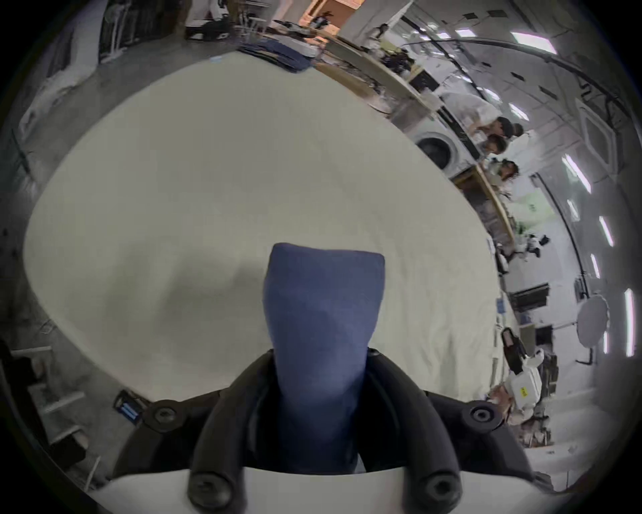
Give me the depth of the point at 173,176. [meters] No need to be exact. The point at 173,176 sits about 0.20 m away.
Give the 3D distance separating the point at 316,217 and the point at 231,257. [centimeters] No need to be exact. Around 15 cm.
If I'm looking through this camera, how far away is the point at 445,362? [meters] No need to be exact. It's about 0.38 m away.
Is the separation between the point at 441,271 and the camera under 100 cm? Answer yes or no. Yes
